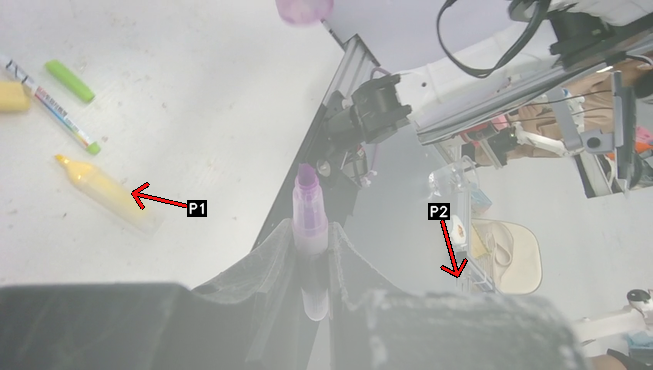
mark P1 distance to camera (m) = 0.32
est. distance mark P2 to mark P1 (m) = 0.73
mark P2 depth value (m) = 0.80
